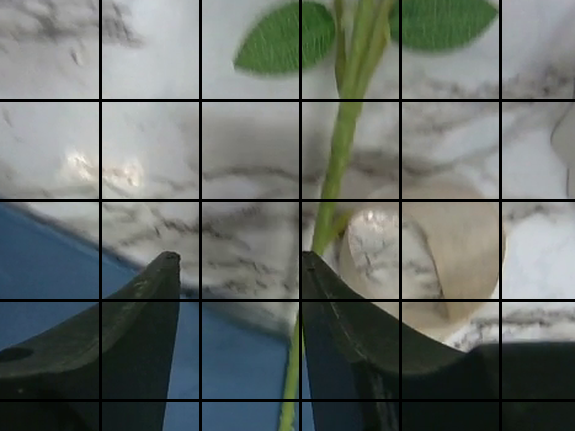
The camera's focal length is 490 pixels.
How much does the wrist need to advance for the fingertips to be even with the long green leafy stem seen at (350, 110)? 3.6 cm.
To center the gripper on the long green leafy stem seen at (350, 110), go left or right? Right.
